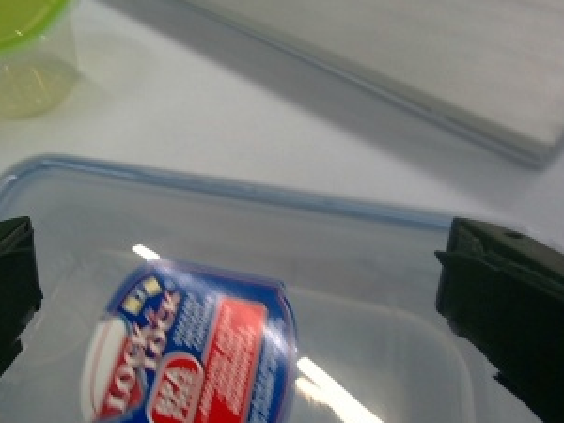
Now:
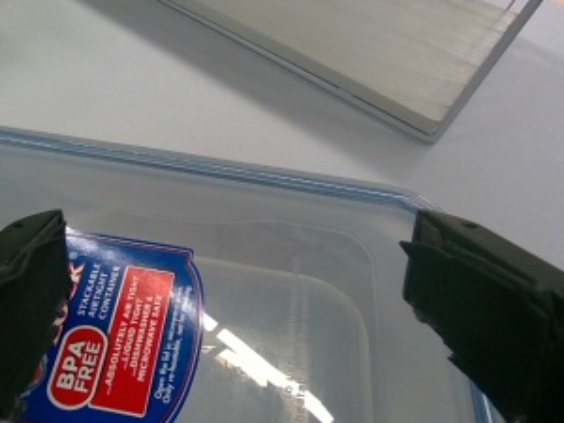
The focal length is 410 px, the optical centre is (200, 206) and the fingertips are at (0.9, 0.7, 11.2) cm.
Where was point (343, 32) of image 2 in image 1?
[435, 52]
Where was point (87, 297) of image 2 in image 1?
[184, 328]
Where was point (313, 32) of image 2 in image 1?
[402, 54]
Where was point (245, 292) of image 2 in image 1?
[339, 327]
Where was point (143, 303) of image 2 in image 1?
[236, 335]
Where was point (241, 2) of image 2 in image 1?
[326, 29]
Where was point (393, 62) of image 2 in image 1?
[495, 81]
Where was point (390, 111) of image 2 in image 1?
[492, 134]
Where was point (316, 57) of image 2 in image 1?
[406, 80]
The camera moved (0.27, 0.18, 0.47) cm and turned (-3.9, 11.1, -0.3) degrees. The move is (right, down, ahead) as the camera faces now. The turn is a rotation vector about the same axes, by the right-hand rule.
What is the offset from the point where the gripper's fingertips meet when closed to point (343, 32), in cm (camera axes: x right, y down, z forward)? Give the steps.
In image 1: (435, 52)
Lens distortion: small
Corrected for the turn = (435, 52) rotated by (3.9, -11.1, 0.3) degrees = (344, 35)
Disparity in y = 35 - 32 = 3 px, too small to triangulate
Estimated depth ≈ 27.5 cm
Right of the camera = (x - centre x) * depth / focal length = (343 - 200) * 27.5 / 410 = 9.6 cm
Down from the camera = (y - centre y) * depth / focal length = (32 - 206) * 27.5 / 410 = -11.7 cm
From the fingertips = (right, down, depth) - fingertips = (9.6, -11.7, 27.5) - (0.9, 0.7, 11.2) = (8.7, -12.4, 16.3) cm
Would the fingertips close on that exact spot? no
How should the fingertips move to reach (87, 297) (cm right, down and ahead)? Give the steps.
In image 1: (184, 328)
Lens distortion: small, but there's too little parallax to triangulate reliably
Estimated depth ≈ 9.4 cm
Right of the camera = (x - centre x) * depth / focal length = (87 - 200) * 9.4 / 410 = -2.6 cm
Down from the camera = (y - centre y) * depth / focal length = (297 - 206) * 9.4 / 410 = 2.1 cm
From the fingertips = (right, down, depth) - fingertips = (-2.6, 2.1, 9.4) - (0.9, 0.7, 11.2) = (-3.5, 1.4, -1.8) cm
Would the fingertips close on that exact spot? maybe
